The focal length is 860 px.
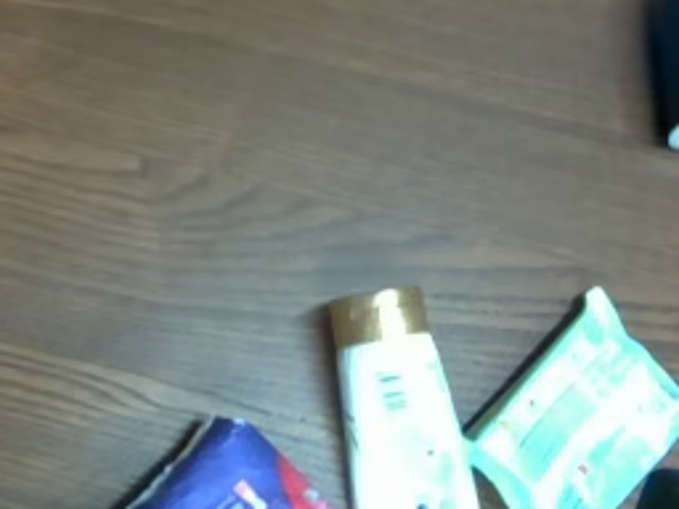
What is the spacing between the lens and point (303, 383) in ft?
1.573

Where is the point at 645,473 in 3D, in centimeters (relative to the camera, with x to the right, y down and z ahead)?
(15.7, 11.5, 50.1)

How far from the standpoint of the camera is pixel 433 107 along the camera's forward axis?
0.547m

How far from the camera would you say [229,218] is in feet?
1.620

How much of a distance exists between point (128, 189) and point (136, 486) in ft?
0.539

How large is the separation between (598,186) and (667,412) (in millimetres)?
137

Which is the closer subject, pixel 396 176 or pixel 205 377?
pixel 205 377

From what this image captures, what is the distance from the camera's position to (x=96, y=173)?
1.578 ft

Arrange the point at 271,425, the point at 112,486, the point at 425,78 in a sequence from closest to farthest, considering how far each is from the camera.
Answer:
the point at 112,486 < the point at 271,425 < the point at 425,78

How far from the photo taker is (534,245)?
0.537 metres

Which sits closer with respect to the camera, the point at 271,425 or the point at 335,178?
the point at 271,425

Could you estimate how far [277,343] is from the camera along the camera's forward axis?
48.2 centimetres

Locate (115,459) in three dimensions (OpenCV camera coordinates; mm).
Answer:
(-117, 108, 443)

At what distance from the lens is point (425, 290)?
51.2 cm

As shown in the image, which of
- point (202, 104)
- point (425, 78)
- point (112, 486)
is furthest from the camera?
point (425, 78)

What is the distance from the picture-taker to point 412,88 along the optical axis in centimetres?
54.7

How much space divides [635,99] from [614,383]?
18.9 cm

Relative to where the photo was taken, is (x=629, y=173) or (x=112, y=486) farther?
(x=629, y=173)

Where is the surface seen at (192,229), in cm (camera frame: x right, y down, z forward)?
(-8.5, -1.4, 48.7)

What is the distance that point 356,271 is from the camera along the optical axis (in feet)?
1.656

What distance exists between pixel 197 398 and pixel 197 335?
3.5cm

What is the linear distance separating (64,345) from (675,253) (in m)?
0.362

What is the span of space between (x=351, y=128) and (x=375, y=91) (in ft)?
0.099
